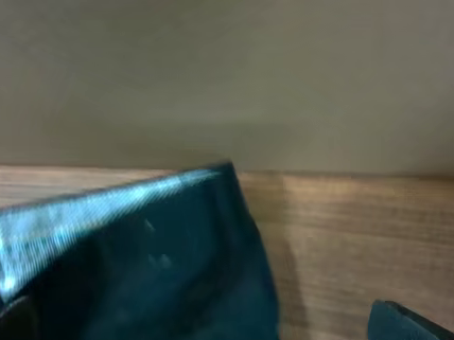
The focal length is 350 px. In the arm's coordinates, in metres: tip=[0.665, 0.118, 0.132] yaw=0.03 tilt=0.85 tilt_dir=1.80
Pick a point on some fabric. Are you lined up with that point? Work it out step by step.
Fabric: at (134, 258)
Where the gripper would land, going straight down: (259, 327)
Gap right in the picture ≈ -0.089 m
Gap up in the picture ≈ 0.046 m
Picture right, in the arm's axes = (cos(yaw), sin(yaw)) = (cos(0.03), sin(0.03)) = (1.000, 0.030)
Picture up, in the arm's axes = (-sin(yaw), cos(yaw)) = (-0.030, 1.000)
Move = gap right × picture right + gap up × picture up = -0.089 × (1.000, 0.030) + 0.046 × (-0.030, 1.000) = (-0.090, 0.043) m
Target = tip + move = (0.665, 0.118) + (-0.090, 0.043) = (0.575, 0.161) m
Distance to move = √((-0.090)² + 0.043²) = 0.100 m
Lined up (within 0.02 m)? 0.100 ≥ 0.02, so no
